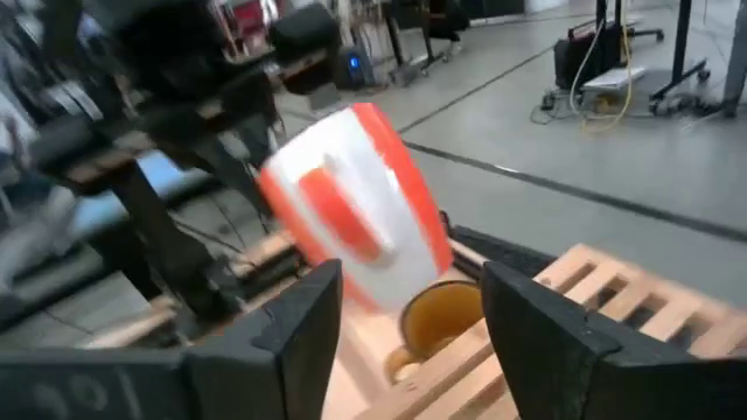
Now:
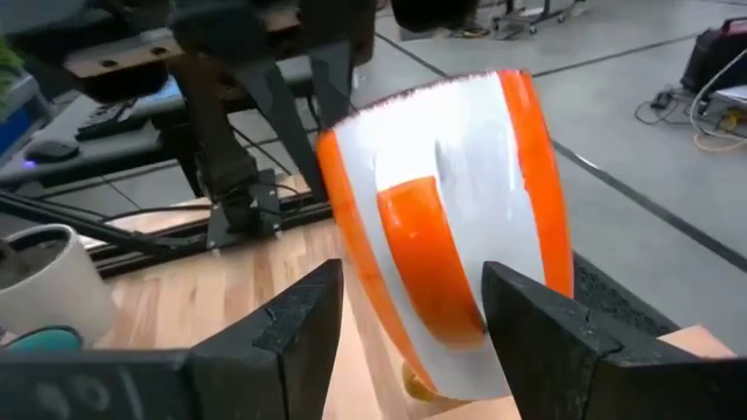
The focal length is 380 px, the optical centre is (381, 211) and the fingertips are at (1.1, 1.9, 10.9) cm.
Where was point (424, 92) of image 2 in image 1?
[311, 128]
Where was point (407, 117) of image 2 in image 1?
[309, 141]
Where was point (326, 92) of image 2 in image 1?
[255, 147]
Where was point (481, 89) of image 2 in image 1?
[345, 118]
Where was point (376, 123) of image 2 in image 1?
[289, 152]
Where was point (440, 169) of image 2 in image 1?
[332, 166]
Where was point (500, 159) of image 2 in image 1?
[369, 154]
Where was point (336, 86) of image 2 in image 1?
[261, 142]
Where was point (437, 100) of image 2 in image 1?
[321, 131]
